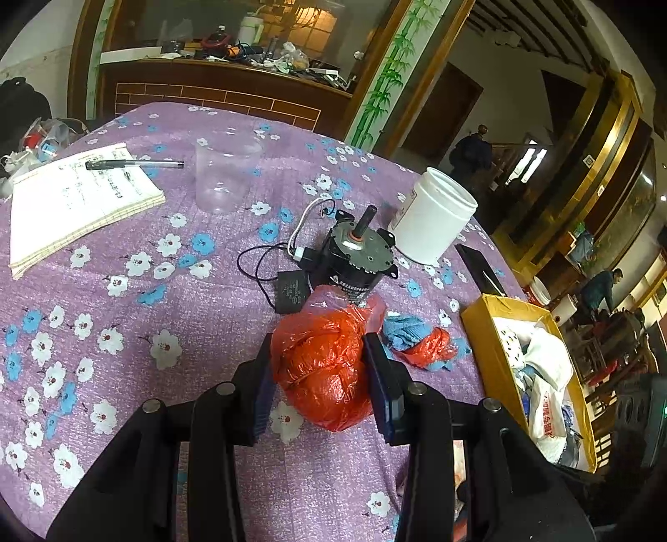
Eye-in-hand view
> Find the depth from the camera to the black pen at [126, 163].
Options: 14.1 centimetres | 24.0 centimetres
24.0 centimetres
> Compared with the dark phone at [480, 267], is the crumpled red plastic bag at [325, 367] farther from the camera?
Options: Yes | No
No
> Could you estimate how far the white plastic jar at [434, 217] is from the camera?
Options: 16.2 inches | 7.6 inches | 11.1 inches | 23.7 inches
11.1 inches
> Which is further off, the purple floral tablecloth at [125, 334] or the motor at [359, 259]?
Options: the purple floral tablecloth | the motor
the motor
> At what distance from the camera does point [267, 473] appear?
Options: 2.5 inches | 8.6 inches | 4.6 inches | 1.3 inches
4.6 inches
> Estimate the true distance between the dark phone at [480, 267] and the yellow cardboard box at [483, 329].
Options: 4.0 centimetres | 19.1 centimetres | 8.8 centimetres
19.1 centimetres
